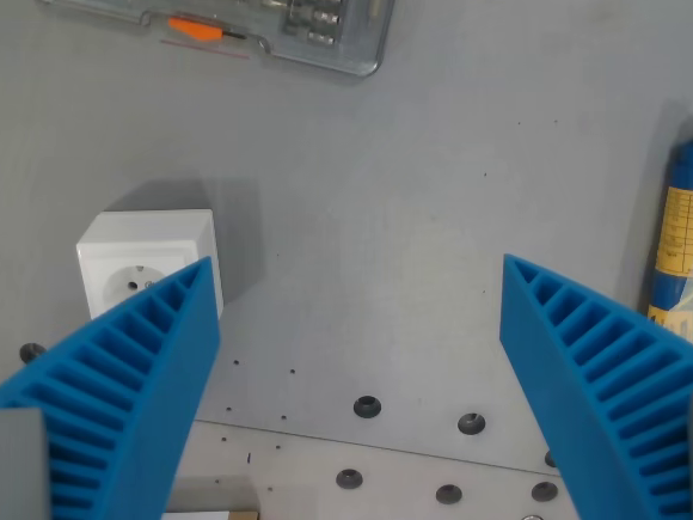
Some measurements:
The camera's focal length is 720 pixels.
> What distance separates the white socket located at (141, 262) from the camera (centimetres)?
37.4 cm
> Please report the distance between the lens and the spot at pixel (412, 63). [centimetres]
37.8 cm
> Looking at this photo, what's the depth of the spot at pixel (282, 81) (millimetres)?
382 mm
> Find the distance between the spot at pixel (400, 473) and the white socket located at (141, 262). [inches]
9.2 in
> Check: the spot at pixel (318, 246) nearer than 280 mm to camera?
no
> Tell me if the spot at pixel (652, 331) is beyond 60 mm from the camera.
yes
